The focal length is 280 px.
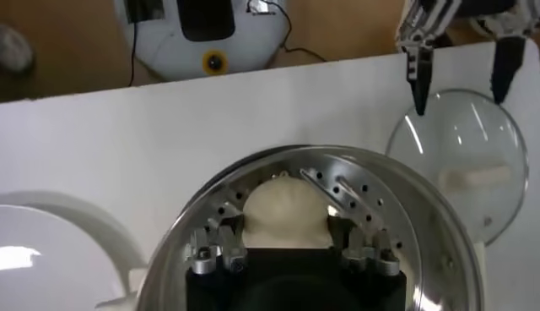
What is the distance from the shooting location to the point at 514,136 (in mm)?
496

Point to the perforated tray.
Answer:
(405, 220)

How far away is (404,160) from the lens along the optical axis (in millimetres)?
460

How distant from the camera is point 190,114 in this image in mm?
405

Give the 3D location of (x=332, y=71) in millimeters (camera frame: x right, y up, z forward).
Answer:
(96, 136, 442)

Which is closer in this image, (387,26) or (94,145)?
(94,145)

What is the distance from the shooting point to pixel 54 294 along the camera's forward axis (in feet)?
1.22

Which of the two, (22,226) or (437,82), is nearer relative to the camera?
(22,226)

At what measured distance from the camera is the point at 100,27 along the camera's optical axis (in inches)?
40.17

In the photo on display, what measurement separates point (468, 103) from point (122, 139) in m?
0.57

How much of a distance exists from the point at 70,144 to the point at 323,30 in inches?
42.06

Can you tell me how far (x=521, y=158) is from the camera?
19.69 inches

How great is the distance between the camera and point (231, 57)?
2.953 feet

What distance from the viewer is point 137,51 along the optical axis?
849 millimetres

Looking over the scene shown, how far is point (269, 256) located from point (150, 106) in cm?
32.7

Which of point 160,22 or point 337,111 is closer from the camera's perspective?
point 337,111

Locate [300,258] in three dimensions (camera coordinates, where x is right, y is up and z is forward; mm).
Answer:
(15, -54, 147)

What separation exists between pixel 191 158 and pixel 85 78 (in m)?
0.89
